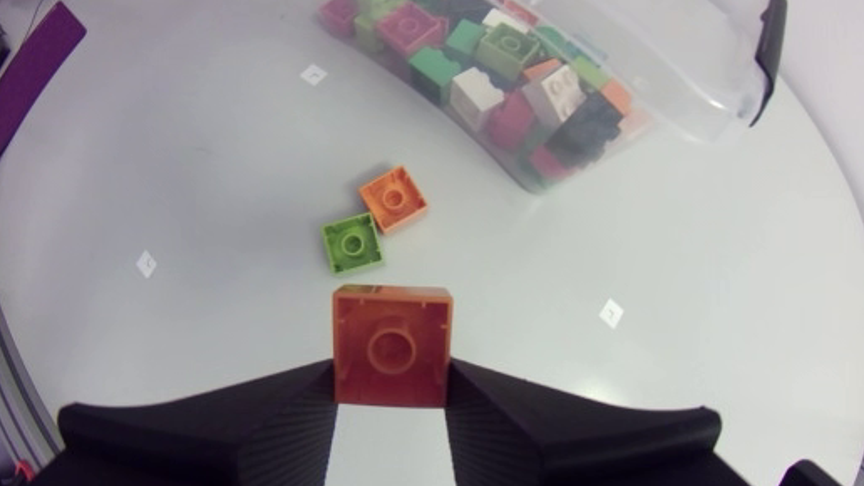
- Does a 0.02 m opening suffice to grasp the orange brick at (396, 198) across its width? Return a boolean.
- False
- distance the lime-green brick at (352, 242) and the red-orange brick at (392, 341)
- 0.139 m.
